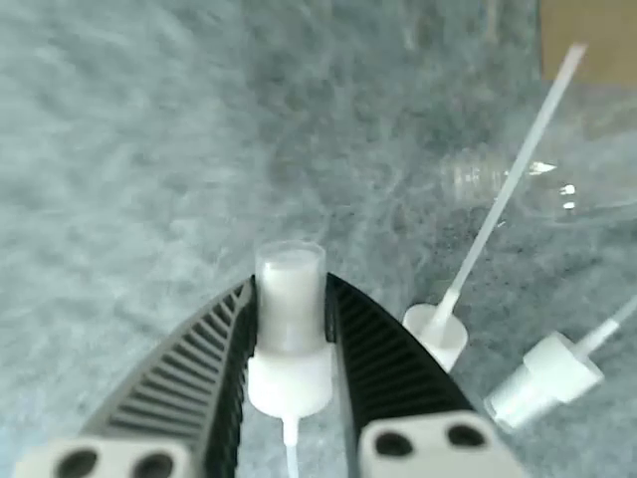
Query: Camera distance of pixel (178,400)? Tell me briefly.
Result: Pixel (178,400) sits about 8.7 centimeters away.
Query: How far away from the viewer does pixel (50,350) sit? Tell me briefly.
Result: It's roughly 18.8 centimeters from the lens.
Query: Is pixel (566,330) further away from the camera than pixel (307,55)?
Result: yes
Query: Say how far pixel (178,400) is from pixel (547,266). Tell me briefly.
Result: Around 14.3 centimeters, point to point.
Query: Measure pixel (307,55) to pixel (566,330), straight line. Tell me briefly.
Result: I'd say 14.4 centimeters.
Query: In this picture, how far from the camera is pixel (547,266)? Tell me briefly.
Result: Looks like 17.0 centimeters.
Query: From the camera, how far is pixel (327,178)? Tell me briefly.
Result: 16.2 centimeters from the camera.
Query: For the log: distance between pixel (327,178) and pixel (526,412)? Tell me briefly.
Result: Estimated: 12.5 centimeters.
